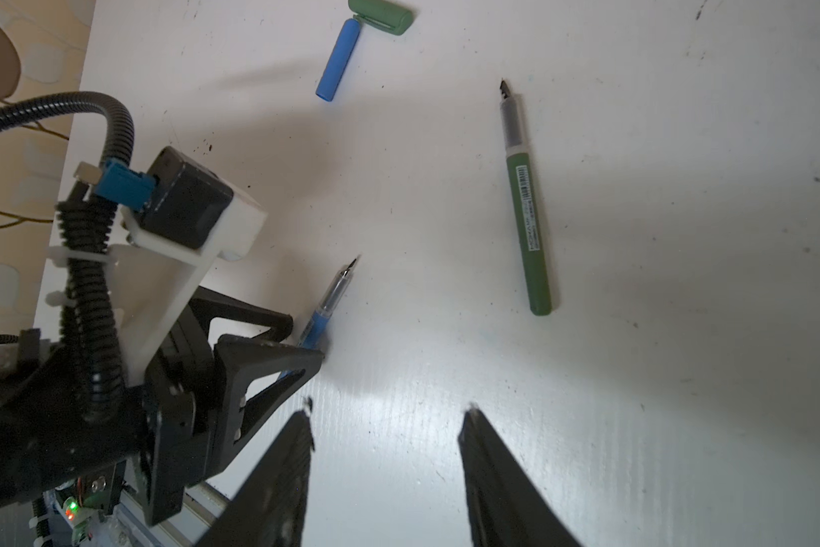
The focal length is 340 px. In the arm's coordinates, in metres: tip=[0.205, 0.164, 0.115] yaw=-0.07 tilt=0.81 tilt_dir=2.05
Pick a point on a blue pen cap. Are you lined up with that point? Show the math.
Blue pen cap: at (349, 34)
Spot straight below the gripper: (476, 369)
Offset right in the picture ≈ -0.079 m
Offset up in the picture ≈ 0.222 m
Picture right, in the arm's axes = (cos(yaw), sin(yaw)) = (cos(-0.07), sin(-0.07)) = (0.998, -0.070)
Picture up, in the arm's axes = (-sin(yaw), cos(yaw)) = (0.070, 0.998)
Move = offset right * picture right + offset up * picture up = -0.079 * (0.998, -0.070) + 0.222 * (0.070, 0.998) = (-0.063, 0.227) m
New position = tip + move = (0.205, 0.164) + (-0.063, 0.227) = (0.142, 0.391) m
Distance to move = sqrt((-0.063)^2 + 0.227^2) = 0.236 m
Lined up (within 0.02 m)? 0.236 >= 0.02, so no
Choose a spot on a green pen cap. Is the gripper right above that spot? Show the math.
Green pen cap: at (379, 13)
Spot straight below the gripper: (476, 369)
Offset right in the picture ≈ -0.051 m
Offset up in the picture ≈ 0.225 m
Picture right, in the arm's axes = (cos(yaw), sin(yaw)) = (cos(-0.07), sin(-0.07)) = (0.998, -0.070)
Picture up, in the arm's axes = (-sin(yaw), cos(yaw)) = (0.070, 0.998)
Move = offset right * picture right + offset up * picture up = -0.051 * (0.998, -0.070) + 0.225 * (0.070, 0.998) = (-0.035, 0.228) m
New position = tip + move = (0.205, 0.164) + (-0.035, 0.228) = (0.170, 0.392) m
Distance to move = sqrt((-0.035)^2 + 0.228^2) = 0.231 m
Lined up (within 0.02 m)? 0.231 >= 0.02, so no
